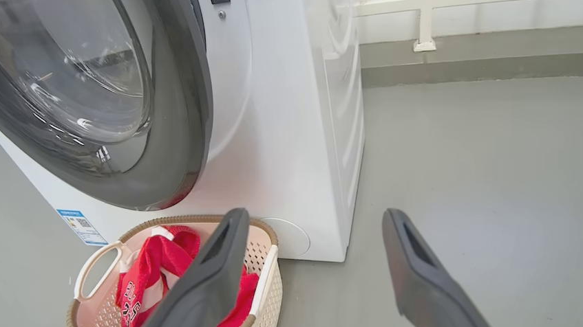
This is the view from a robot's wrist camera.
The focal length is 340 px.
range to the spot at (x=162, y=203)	467 mm
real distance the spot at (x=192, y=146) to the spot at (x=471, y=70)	1058 mm
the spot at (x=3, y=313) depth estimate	702 mm
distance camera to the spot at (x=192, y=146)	369 mm
